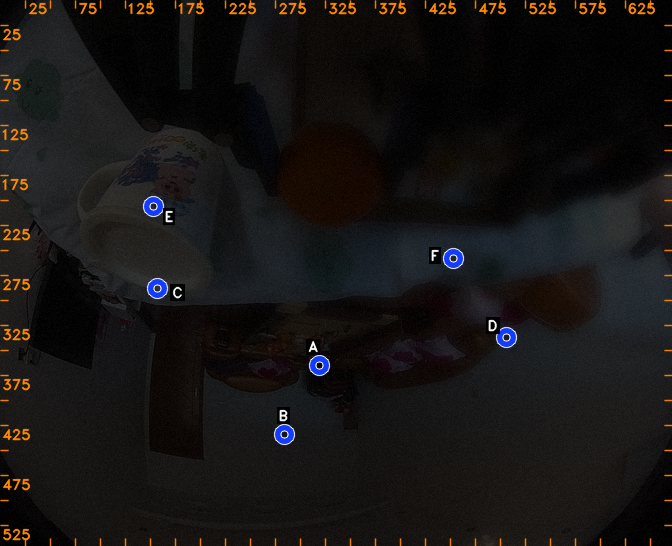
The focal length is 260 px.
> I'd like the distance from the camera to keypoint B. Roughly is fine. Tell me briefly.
Keypoint B appears at a camera distance of 3402 millimetres.
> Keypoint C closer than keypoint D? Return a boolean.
True
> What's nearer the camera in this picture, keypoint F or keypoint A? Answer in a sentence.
Between keypoint F and keypoint A, the one more in the foreground is keypoint F.
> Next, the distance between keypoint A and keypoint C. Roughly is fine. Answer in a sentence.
Between keypoint A and keypoint C, the distance is 3929 millimetres.
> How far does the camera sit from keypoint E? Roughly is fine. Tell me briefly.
The camera is separated from keypoint E by 109 millimetres.
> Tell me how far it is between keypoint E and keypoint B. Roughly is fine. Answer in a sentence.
Going straight from keypoint E to keypoint B covers 4441 millimetres.
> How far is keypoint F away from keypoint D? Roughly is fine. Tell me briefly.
From keypoint F to keypoint D it is 2601 millimetres.
